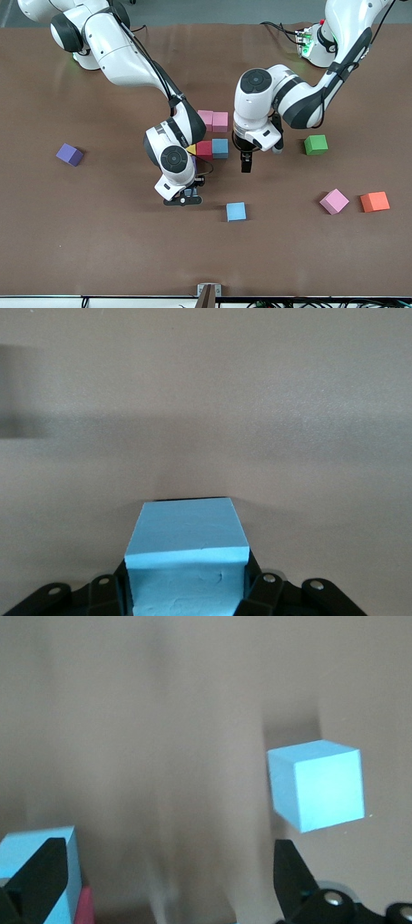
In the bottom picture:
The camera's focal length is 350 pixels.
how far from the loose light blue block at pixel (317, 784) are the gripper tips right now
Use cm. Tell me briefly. Looks like 17.1 centimetres.
